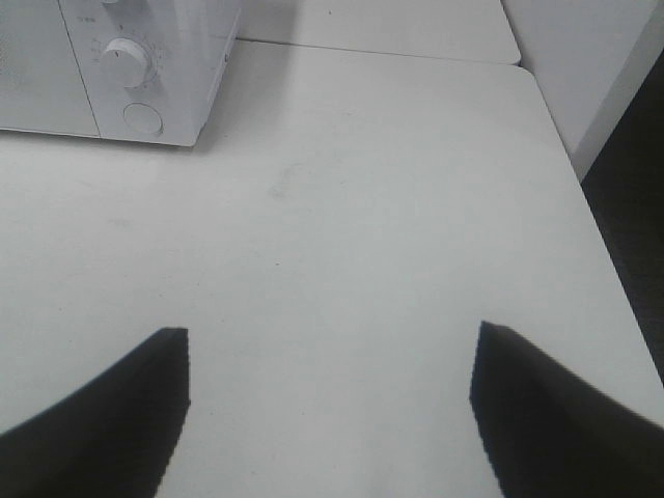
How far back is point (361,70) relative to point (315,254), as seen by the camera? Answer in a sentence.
The depth of point (361,70) exceeds that of point (315,254) by 8.2 inches.
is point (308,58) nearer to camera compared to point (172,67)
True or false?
false
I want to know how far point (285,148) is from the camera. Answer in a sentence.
From the viewpoint of this photo, point (285,148) is 21.5 inches away.
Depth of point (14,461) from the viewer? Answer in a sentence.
The range from the camera to point (14,461) is 2.6 inches.
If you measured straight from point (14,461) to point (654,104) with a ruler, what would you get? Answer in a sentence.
A straight line from point (14,461) to point (654,104) would be 90.2 inches long.
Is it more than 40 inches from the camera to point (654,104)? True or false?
true
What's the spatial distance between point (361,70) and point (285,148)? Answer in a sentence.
As the crow flies, point (361,70) to point (285,148) is 7.3 inches.
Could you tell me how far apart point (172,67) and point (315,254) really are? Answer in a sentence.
Measured in 3D, the distance from point (172,67) to point (315,254) is 8.0 inches.
